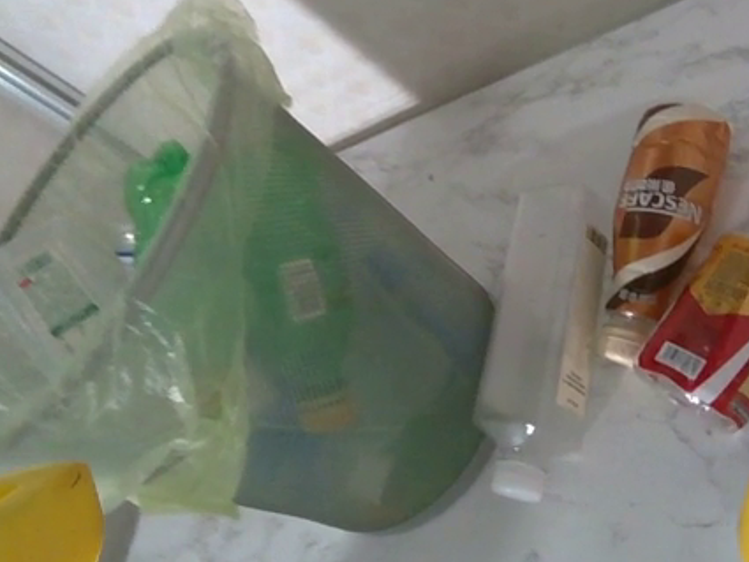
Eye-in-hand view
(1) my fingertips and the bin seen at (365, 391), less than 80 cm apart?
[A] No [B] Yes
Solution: B
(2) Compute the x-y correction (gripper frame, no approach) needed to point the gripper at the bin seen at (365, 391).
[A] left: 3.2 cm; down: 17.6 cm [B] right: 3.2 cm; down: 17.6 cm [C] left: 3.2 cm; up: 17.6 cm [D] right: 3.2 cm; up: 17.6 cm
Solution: A
